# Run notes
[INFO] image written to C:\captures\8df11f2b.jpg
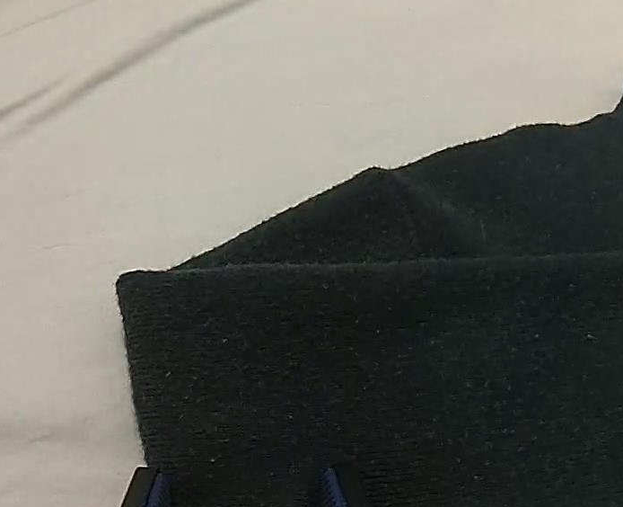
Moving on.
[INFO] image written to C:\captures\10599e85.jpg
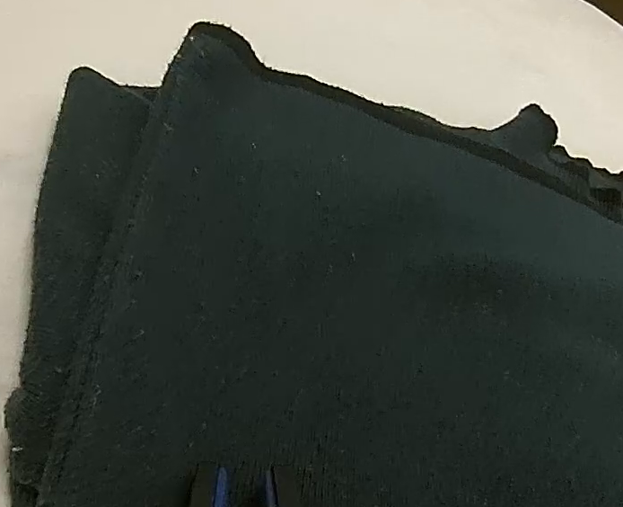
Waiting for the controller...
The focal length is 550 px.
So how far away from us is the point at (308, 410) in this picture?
14.3 centimeters.
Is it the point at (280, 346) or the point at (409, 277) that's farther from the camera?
The point at (409, 277).
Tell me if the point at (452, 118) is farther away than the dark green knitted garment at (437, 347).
Yes.
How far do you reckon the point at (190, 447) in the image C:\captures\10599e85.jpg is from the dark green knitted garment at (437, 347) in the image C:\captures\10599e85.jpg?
8.2 centimeters.
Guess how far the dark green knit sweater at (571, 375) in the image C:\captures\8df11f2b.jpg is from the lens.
11.2 centimeters.
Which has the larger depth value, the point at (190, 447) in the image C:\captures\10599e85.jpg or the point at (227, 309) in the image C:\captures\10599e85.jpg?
The point at (227, 309) in the image C:\captures\10599e85.jpg.
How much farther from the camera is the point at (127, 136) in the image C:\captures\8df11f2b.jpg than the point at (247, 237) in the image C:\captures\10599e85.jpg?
5.2 centimeters.
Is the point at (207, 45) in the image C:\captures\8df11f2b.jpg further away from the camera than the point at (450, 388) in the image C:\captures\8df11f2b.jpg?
Yes.
